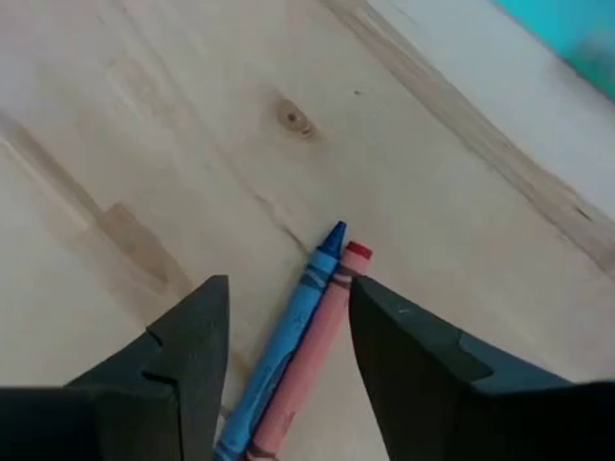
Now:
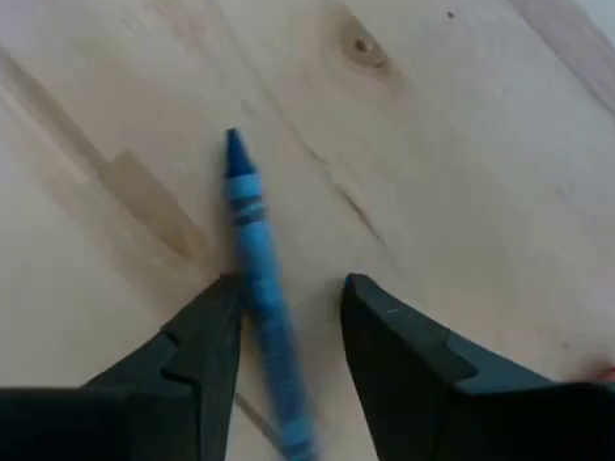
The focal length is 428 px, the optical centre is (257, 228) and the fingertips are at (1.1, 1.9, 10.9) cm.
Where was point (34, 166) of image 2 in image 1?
[49, 217]
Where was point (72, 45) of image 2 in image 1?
[74, 122]
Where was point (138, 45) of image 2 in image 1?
[126, 125]
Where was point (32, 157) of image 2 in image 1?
[47, 211]
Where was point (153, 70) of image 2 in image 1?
[137, 143]
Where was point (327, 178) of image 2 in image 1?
[269, 215]
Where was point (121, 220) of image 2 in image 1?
[114, 257]
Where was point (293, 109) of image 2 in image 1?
[242, 165]
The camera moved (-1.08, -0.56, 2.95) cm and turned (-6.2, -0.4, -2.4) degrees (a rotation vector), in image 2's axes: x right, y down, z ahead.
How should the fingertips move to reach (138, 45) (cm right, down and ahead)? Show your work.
Match in image 1: (126, 125)
Lens distortion: small
Corrected for the turn = (126, 125) rotated by (6.2, 0.4, 2.4) degrees = (130, 69)
Shift in y = 69 - 45 = 24 px
Pixels from centre = 69 - 228 = -159 px
Depth = (focal length · move down - pixels from centre · move ahead) / shift = (428 · (-0.56) - (-159) · 2.95) / 24 = (-239.68 - (-469.05)) / 24 = 229.37 / 24 = 9.6 cm
Right of the camera = (x - centre x) · depth / focal length = (138 - 257) · 9.6 / 428 = -2.7 cm
Down from the camera = (y - centre y) · depth / focal length = (45 - 228) · 9.6 / 428 = -4.1 cm
Offset = (right, down, depth) - fingertips = (-2.7, -4.1, 9.6) - (1.1, 1.9, 10.9) = (-3.8, -6.0, -1.3) cm
Is that point where the fingertips would close? no
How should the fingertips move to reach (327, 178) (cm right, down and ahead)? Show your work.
Match in image 1: (269, 215)
Lens distortion: small
Corrected for the turn = (269, 215) rotated by (6.2, 0.4, 2.4) degrees = (274, 169)
Shift in x = 274 - 327 = -53 px
Pixels from centre = 274 - 257 = 17 px
Depth = (focal length · move right - pixels from centre · move ahead) / shift = (428 · (-1.08) - 17 · 2.95) / (-53) = (-462.24 - 50.15) / (-53) = -512.39 / (-53) = 9.7 cm
Right of the camera = (x - centre x) · depth / focal length = (327 - 257) · 9.7 / 428 = 1.6 cm
Down from the camera = (y - centre y) · depth / focal length = (178 - 228) · 9.7 / 428 = -1.1 cm
Offset = (right, down, depth) - fingertips = (1.6, -1.1, 9.7) - (1.1, 1.9, 10.9) = (0.5, -3.0, -1.2) cm
Is that point where the fingertips would close? no
